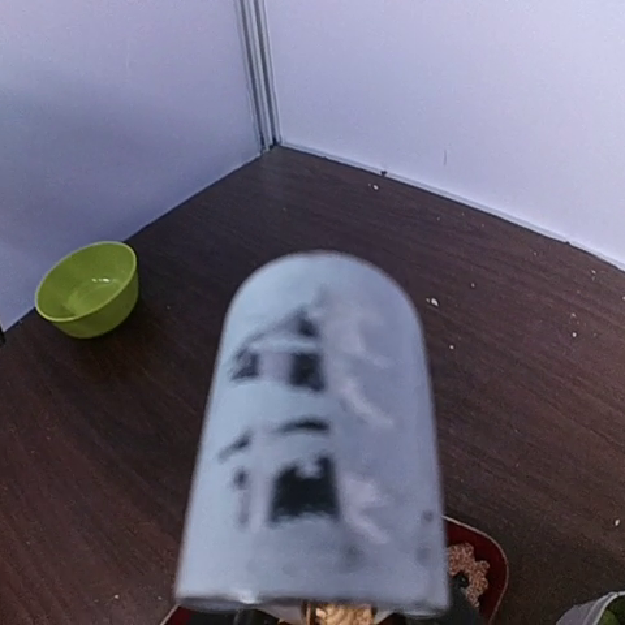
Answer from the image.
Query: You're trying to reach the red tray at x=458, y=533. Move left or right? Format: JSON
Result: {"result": "right"}
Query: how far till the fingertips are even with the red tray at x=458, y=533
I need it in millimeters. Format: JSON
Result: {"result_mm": 107}
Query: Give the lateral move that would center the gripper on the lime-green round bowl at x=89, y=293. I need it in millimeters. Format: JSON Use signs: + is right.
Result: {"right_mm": -257}
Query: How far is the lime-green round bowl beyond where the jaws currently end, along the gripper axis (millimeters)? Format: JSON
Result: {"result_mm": 331}
